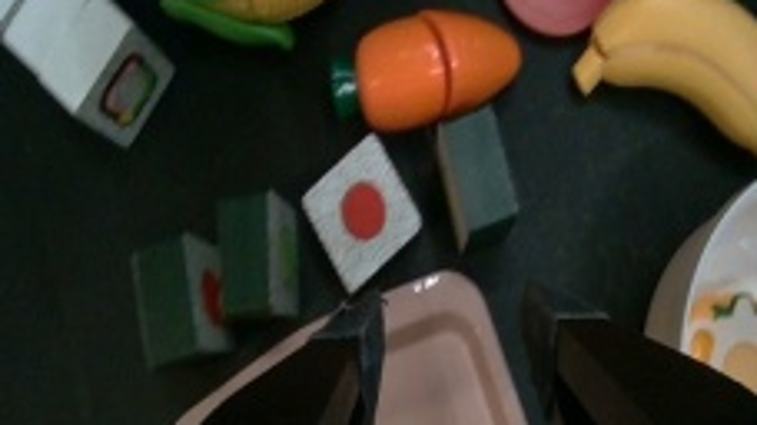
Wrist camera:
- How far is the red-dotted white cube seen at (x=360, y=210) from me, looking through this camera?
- 21.7 cm
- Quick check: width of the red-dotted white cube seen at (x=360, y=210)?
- 3.8 cm
